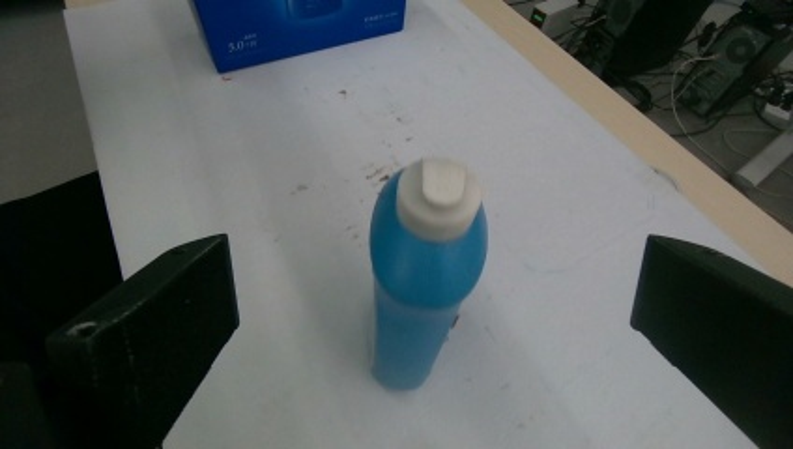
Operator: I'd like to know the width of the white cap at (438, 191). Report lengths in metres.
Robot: About 0.031m.
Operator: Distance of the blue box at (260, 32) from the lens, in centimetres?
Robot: I'd say 45.5cm.
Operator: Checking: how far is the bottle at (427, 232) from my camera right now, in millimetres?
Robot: Around 152mm.
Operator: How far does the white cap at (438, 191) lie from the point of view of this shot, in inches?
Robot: Looks like 5.8in.
